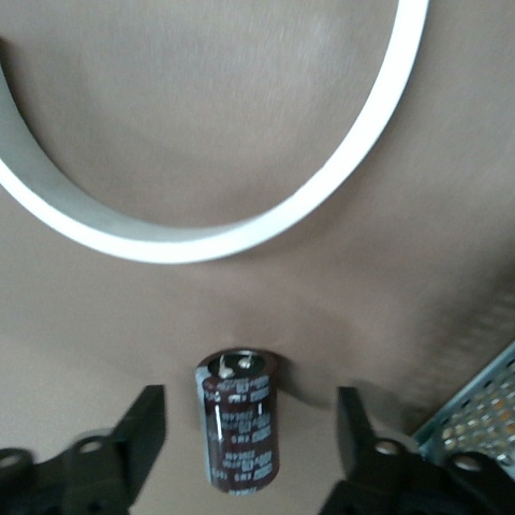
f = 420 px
Question: For my lab report, what is the width of the capacitor? Round it. Tell me briefly.
Answer: The capacitor has a width of 3 centimeters.

Question: The capacitor — how long is it? Round it. Tell me briefly.
Answer: The physical length of the capacitor comes to roughly 5 centimeters.

